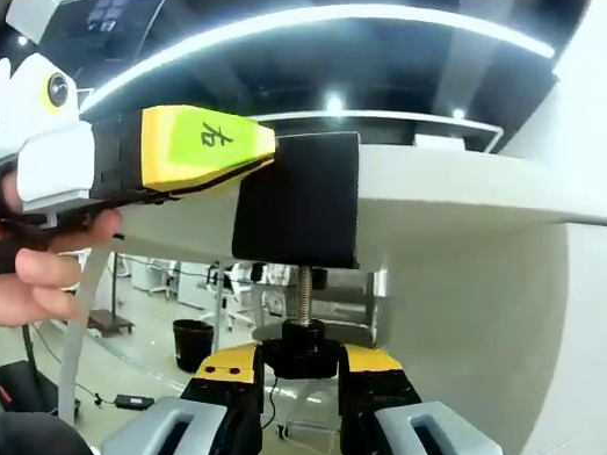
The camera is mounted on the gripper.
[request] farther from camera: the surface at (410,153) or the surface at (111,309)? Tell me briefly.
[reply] Looks like the surface at (111,309).
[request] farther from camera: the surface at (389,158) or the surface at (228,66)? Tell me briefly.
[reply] Looks like the surface at (228,66).
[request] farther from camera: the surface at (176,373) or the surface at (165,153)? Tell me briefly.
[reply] Looks like the surface at (176,373).
